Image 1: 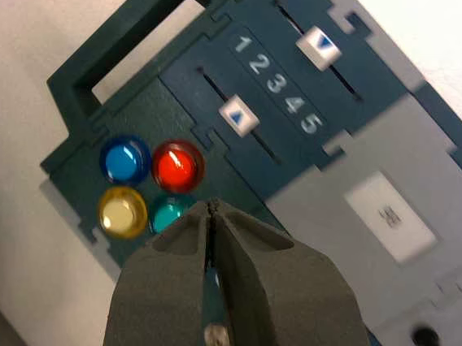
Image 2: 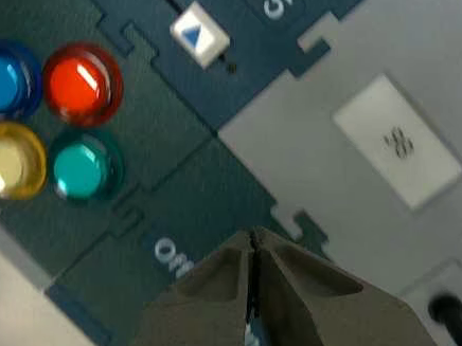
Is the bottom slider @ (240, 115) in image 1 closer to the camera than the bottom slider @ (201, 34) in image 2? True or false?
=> False.
